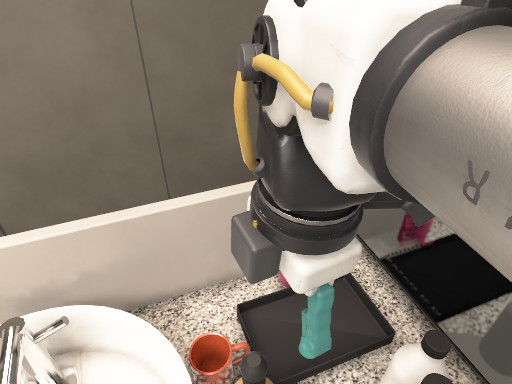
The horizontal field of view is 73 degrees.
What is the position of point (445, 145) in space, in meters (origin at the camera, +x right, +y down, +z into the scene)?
(0.037, -0.009, 0.068)

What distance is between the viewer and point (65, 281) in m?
0.650

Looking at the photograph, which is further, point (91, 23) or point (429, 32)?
point (91, 23)

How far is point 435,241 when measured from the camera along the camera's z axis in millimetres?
610

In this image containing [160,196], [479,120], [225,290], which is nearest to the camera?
[479,120]

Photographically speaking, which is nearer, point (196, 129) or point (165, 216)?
point (165, 216)

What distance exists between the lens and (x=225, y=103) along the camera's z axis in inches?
42.26

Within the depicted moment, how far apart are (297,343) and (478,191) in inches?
27.97

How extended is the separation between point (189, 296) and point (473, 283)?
565 millimetres

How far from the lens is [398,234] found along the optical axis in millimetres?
700

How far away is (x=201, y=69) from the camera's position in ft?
3.237

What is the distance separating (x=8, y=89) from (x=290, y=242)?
0.947 meters

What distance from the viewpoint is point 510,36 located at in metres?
0.069

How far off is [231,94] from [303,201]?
94.8cm

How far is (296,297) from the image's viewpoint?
0.787 m

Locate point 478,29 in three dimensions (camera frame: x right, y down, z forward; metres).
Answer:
(0.050, -0.036, 0.077)

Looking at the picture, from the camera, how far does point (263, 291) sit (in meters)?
0.805

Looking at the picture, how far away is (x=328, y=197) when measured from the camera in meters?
0.173

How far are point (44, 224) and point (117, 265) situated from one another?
1.872ft

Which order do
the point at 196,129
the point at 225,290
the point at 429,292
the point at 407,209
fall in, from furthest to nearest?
the point at 196,129 → the point at 225,290 → the point at 429,292 → the point at 407,209

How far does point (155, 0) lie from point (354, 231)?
34.40 inches

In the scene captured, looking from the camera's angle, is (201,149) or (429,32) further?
(201,149)

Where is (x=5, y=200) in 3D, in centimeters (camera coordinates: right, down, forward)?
(-72.5, 2.5, 99.6)
